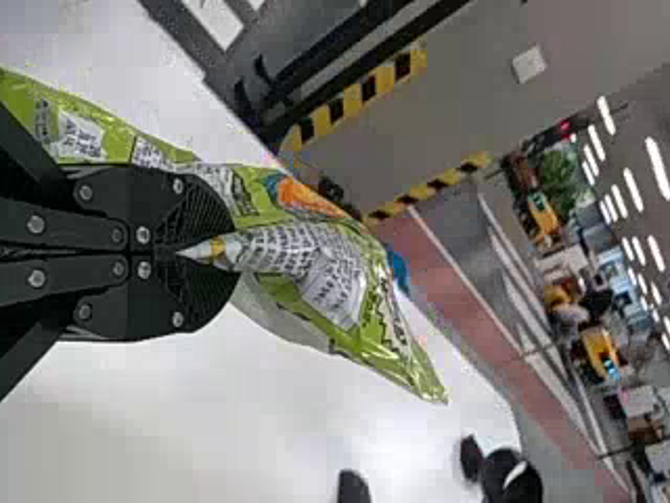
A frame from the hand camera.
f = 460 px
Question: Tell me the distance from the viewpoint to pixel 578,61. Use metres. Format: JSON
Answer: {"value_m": 1.96}

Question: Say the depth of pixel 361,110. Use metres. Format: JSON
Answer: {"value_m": 2.20}

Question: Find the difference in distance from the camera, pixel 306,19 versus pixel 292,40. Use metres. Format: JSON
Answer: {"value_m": 0.49}

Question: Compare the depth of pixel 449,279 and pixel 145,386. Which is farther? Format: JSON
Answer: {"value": "pixel 449,279"}

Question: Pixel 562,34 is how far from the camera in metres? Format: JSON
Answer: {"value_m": 1.91}

